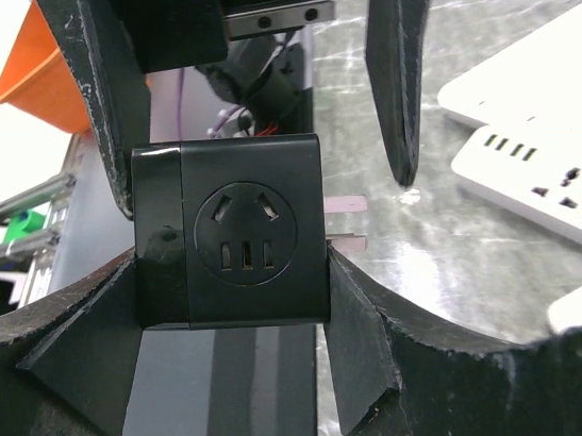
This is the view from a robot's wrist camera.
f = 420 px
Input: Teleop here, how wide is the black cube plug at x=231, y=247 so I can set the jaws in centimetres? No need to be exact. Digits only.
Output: 6
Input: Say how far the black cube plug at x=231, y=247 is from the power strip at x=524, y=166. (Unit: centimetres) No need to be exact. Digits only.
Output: 29
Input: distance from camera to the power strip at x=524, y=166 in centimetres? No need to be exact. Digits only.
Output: 31
